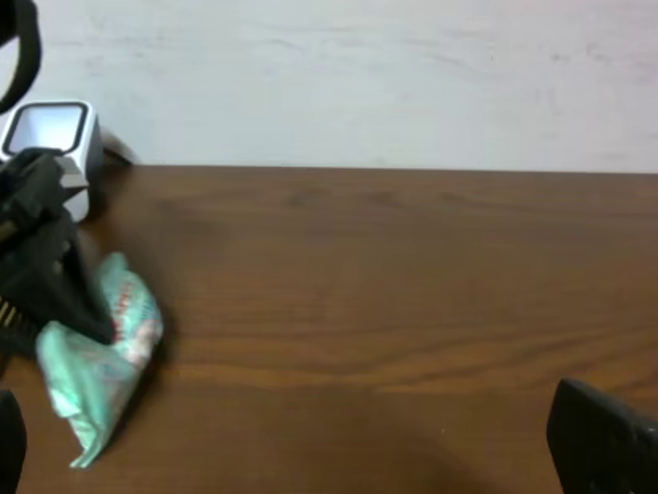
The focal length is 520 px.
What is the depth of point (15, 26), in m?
0.238
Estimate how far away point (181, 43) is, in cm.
55.1
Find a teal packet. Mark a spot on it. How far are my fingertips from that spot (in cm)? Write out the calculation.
Where the fingertips would meet: at (275, 436), depth ~ 9.5 cm
Teal packet: at (92, 370), depth ~ 27.2 cm
Ahead = object depth - fingertip depth = 27.2 - 9.5 = 17.7 cm
Right of the fingertips ~ -9.7 cm
Down from the fingertips ~ 3.1 cm
Straight-line distance = sqrt(ahead**2 + right**2 + down**2) = sqrt(17.7**2 + (-9.7)**2 + 3.1**2) = 20.4 cm
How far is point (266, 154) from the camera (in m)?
0.614
